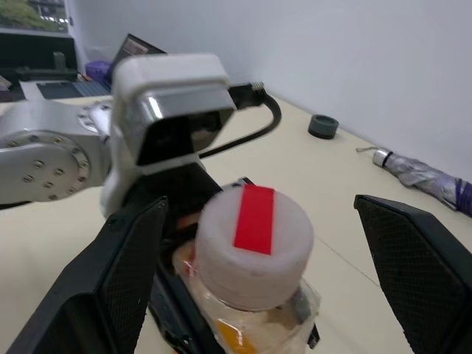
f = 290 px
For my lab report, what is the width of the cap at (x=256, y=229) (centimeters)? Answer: 3.8 cm
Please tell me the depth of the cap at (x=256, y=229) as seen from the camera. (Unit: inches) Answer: 3.8 in
